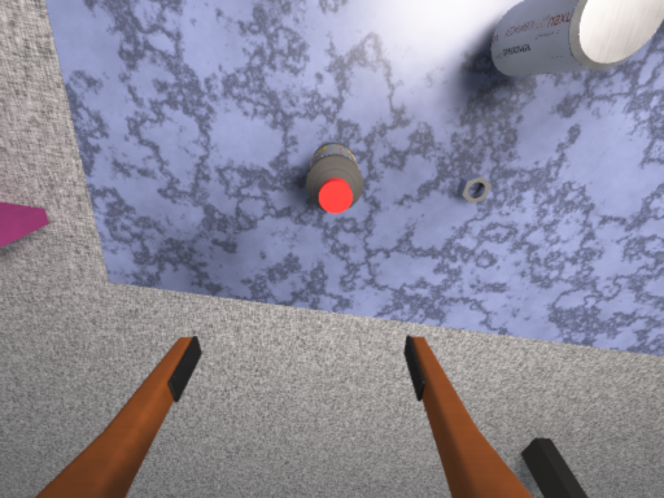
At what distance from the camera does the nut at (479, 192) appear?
Estimated at 0.378 meters.
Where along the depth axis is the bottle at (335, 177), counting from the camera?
Roughly 0.266 meters from the viewpoint.
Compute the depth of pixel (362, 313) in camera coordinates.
I'd estimate 0.486 meters.
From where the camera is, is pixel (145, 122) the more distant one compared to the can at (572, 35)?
Yep
